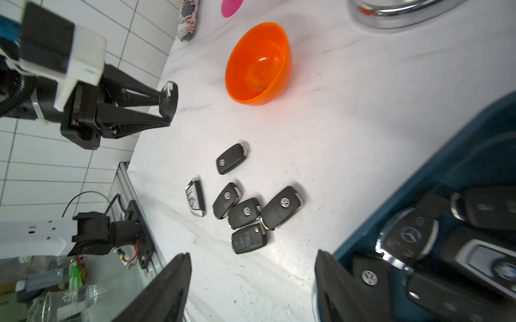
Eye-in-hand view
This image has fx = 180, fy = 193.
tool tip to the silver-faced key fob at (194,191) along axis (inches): 9.7
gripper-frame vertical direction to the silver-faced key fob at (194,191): down
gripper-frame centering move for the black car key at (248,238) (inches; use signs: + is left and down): 0.2, 5.3
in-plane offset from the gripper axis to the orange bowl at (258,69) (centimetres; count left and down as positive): -1.1, -8.0
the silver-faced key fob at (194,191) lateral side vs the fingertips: left
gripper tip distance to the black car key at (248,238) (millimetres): 191
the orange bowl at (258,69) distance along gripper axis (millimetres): 278
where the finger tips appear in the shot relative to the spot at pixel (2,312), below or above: above
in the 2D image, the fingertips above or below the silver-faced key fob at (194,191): below
